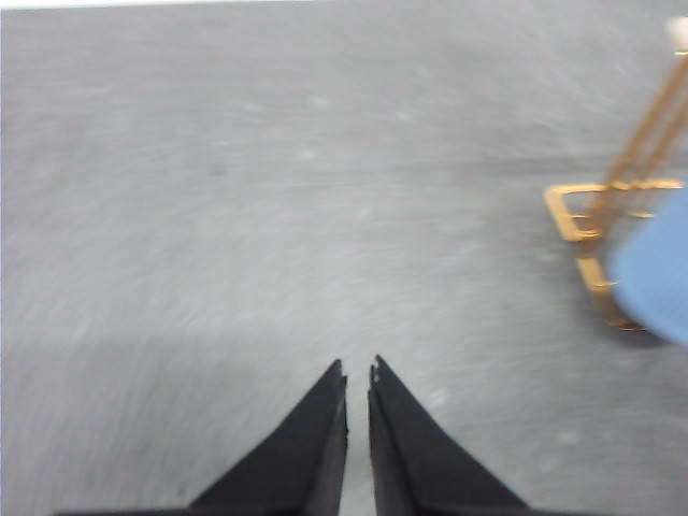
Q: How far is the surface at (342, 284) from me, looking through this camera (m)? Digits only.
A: 0.351
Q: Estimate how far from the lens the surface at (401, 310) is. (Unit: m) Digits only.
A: 0.340
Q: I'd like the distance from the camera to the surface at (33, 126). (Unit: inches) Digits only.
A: 17.6
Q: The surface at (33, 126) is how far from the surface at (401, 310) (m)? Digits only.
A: 0.377
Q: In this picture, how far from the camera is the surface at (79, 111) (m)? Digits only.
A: 0.462
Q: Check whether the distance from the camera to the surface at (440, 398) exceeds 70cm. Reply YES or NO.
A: NO
